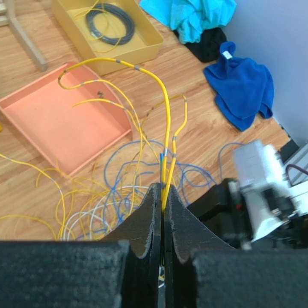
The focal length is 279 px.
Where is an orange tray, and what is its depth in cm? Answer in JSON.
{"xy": [41, 122], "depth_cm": 52.6}
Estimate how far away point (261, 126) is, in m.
0.750
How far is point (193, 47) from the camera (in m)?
0.756
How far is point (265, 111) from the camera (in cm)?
74.6
